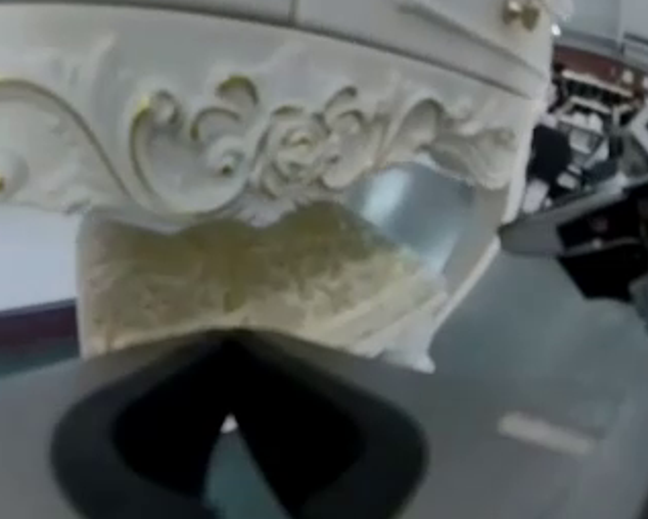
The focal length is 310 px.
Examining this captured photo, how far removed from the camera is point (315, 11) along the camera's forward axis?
0.322 feet

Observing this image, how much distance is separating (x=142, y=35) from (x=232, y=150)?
50mm

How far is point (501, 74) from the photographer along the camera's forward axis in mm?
217

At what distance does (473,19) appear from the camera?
0.164 m

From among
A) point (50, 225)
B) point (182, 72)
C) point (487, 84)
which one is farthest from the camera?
point (50, 225)

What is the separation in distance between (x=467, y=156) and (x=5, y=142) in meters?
0.288

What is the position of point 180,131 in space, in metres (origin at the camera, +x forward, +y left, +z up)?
(0.085, 0.044, 0.040)

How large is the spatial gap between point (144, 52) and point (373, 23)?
10.7 centimetres

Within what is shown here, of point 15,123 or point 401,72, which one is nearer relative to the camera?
point 15,123

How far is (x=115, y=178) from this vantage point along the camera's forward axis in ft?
0.255

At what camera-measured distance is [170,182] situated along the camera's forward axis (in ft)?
0.305

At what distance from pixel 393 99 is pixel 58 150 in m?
0.154

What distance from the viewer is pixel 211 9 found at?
7.1cm

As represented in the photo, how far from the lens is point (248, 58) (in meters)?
0.088

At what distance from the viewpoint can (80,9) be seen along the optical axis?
44mm

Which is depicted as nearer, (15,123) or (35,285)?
(15,123)

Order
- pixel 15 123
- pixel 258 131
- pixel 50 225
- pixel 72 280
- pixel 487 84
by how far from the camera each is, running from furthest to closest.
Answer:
pixel 72 280, pixel 50 225, pixel 487 84, pixel 258 131, pixel 15 123

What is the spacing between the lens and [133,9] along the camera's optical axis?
0.179 feet

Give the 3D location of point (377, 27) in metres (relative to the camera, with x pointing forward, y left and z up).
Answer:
(0.123, -0.032, 0.105)

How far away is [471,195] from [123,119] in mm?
517

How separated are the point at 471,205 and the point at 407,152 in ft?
1.183

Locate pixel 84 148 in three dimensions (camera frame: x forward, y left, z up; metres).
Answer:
(0.065, 0.066, 0.029)

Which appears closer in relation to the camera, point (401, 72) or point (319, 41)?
point (319, 41)
